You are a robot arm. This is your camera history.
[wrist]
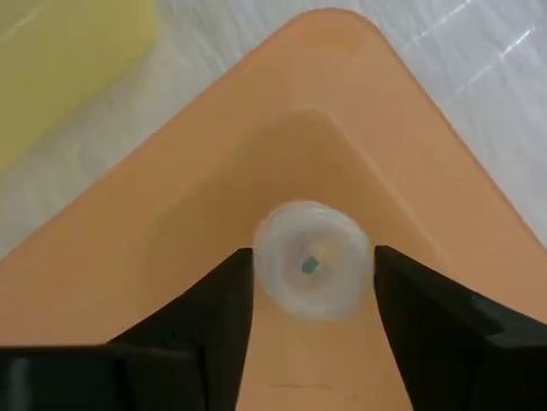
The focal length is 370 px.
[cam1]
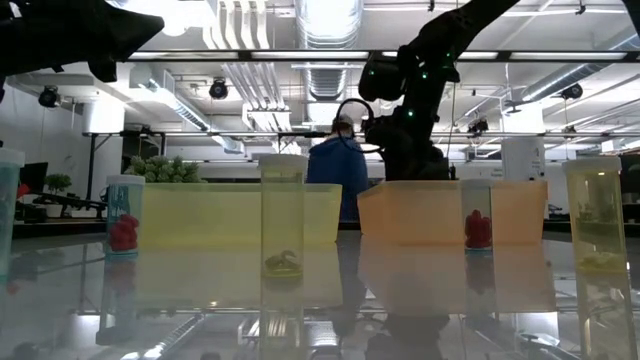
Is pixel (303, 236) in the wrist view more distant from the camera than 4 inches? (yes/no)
yes

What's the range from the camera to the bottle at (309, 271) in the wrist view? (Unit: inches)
Roughly 6.0 inches from the viewpoint.

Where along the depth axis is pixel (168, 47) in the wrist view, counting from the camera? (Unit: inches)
Roughly 7.2 inches from the viewpoint.

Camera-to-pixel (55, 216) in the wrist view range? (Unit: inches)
About 7.2 inches.

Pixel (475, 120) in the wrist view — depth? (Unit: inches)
That's 7.4 inches.

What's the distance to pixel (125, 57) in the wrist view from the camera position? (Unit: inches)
Its depth is about 7.2 inches.

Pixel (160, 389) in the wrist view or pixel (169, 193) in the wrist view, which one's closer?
The closer one is pixel (160, 389) in the wrist view.

